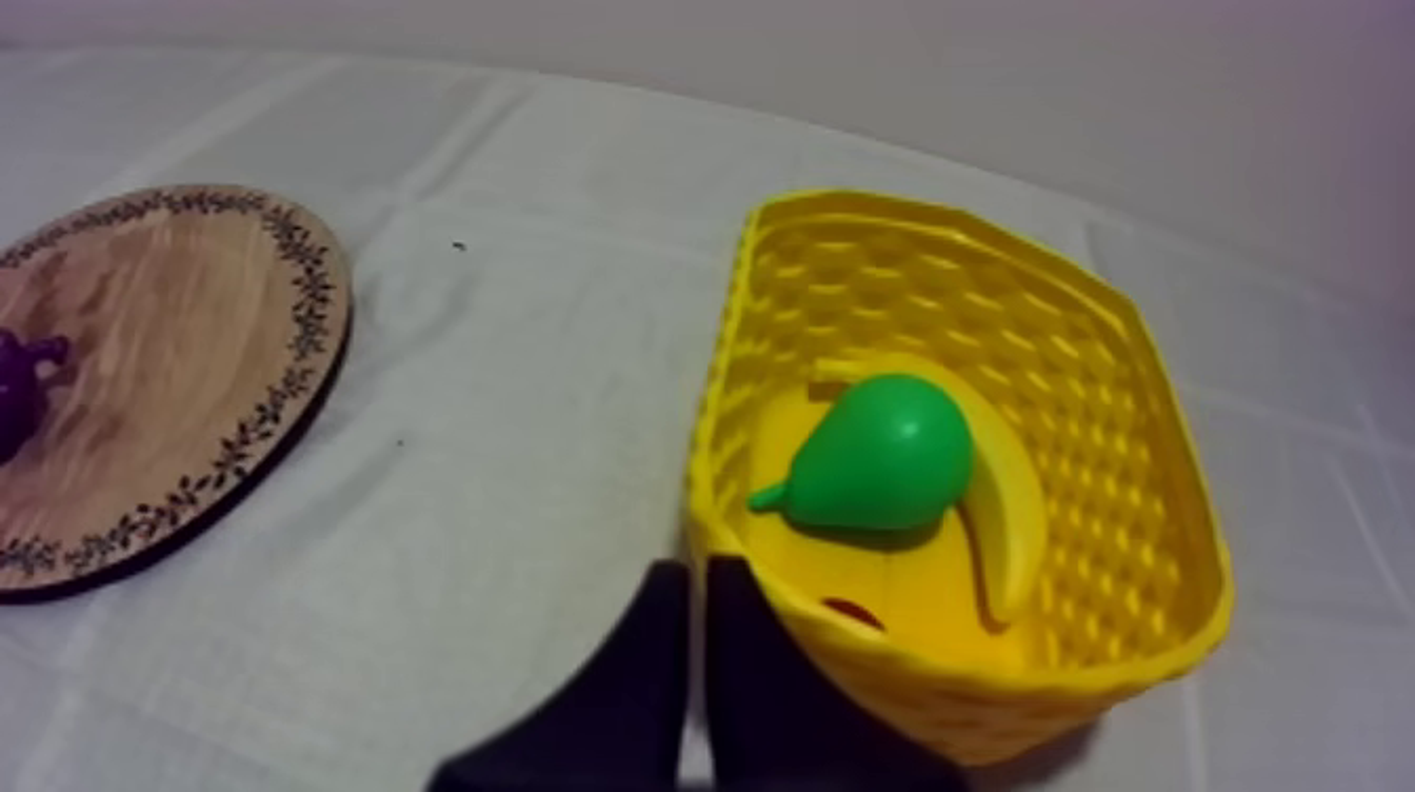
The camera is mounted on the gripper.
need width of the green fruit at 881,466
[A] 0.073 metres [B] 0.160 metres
[A] 0.073 metres
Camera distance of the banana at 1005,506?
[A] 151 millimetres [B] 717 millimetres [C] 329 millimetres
[C] 329 millimetres
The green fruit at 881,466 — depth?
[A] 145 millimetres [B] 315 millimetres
[B] 315 millimetres
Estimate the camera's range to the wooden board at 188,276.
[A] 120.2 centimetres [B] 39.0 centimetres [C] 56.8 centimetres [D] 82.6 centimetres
[B] 39.0 centimetres
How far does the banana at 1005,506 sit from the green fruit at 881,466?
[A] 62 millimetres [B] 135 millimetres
[A] 62 millimetres
